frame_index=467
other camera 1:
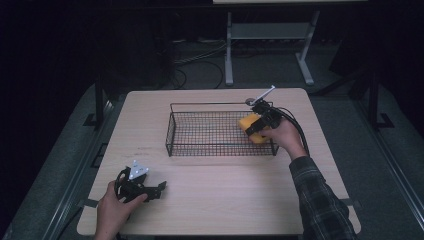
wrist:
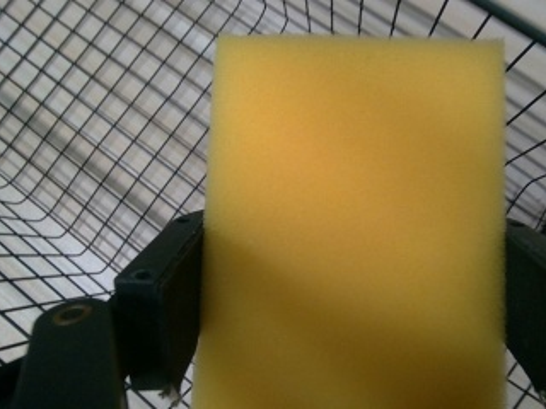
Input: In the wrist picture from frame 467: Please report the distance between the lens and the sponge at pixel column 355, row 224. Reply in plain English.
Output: It's about 0.080 m away.
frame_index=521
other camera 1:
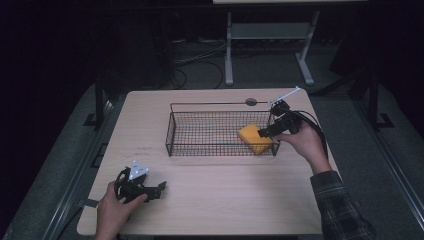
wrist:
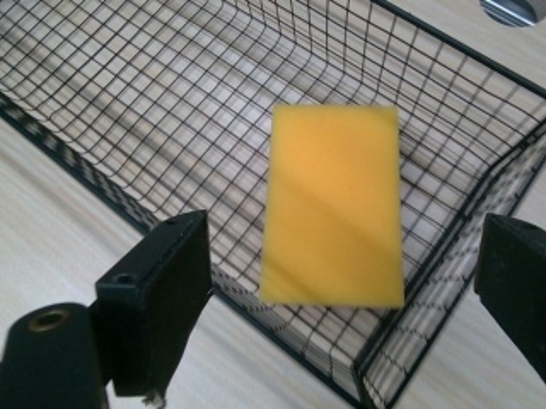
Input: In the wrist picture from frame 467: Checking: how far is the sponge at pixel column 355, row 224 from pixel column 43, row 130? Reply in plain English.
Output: I'd say 0.176 m.
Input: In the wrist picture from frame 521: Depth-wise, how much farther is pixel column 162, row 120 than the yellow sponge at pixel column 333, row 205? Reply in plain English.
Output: Just about 0.068 m.
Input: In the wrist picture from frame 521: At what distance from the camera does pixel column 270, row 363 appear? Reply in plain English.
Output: That's 0.201 m.
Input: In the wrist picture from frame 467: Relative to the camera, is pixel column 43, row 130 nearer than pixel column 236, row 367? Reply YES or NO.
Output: NO
